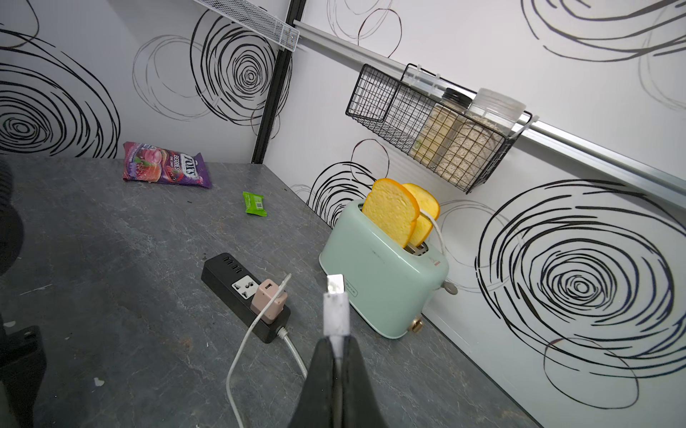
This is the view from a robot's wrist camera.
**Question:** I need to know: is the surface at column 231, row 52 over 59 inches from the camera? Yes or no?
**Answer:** No.

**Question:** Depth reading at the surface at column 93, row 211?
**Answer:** 16.3 inches.

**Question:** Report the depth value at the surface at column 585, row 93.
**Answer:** 15.1 inches.

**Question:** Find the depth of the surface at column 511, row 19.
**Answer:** 16.9 inches.

